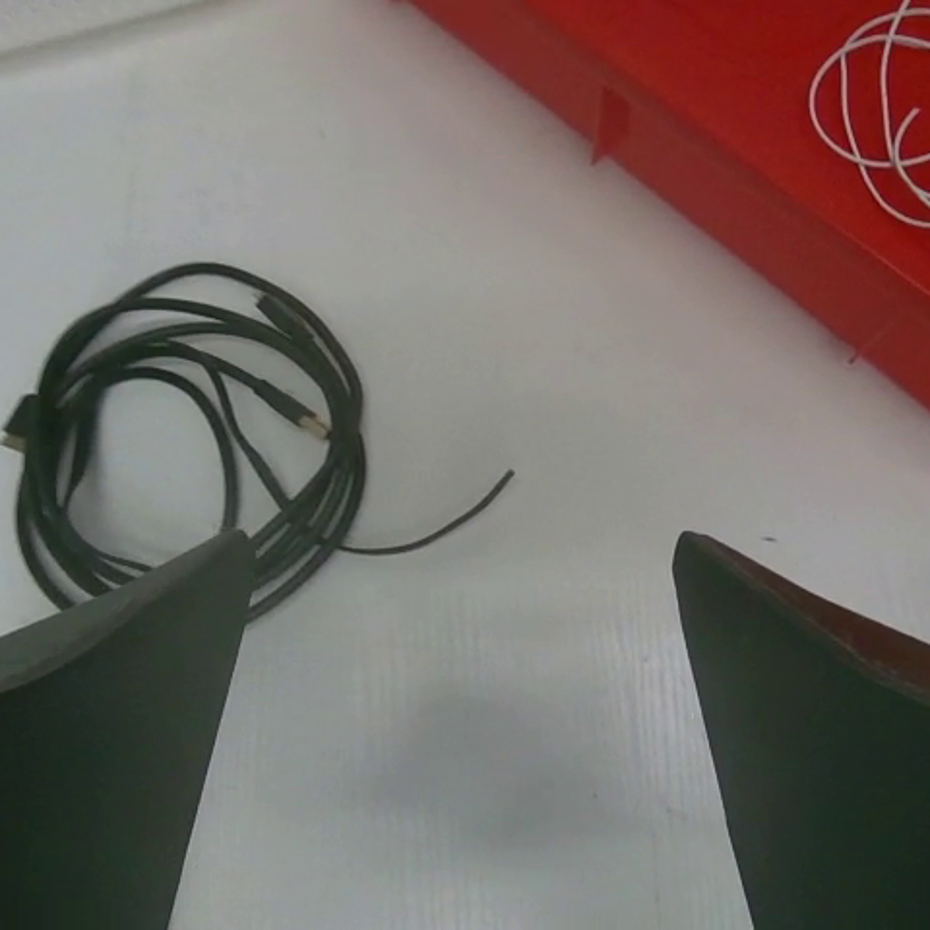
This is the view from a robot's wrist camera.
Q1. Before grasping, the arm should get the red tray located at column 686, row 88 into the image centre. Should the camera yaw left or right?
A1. Right.

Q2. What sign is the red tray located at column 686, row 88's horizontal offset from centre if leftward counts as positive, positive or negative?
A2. Negative.

